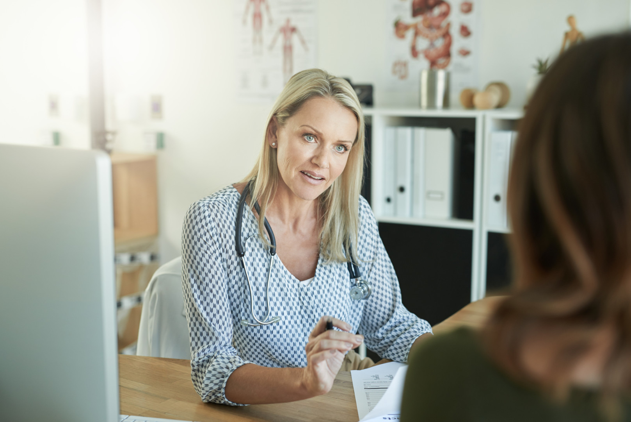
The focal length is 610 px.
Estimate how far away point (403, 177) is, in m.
2.541
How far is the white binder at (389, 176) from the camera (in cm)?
258.2
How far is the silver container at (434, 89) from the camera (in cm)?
259.0
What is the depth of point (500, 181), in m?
2.381
